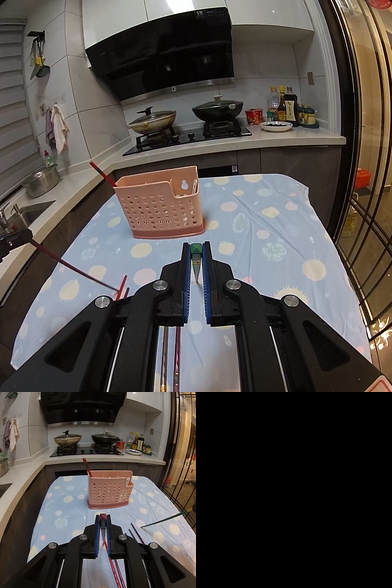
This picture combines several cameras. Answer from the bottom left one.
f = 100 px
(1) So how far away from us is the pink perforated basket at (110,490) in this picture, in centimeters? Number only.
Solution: 37.7
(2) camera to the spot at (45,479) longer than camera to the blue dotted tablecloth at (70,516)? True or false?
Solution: True.
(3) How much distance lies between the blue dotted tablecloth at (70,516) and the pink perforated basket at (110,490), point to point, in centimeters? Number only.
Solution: 18.6
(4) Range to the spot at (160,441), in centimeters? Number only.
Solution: 98.2
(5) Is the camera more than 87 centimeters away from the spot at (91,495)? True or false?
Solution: False.
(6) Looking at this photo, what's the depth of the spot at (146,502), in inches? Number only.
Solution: 18.4
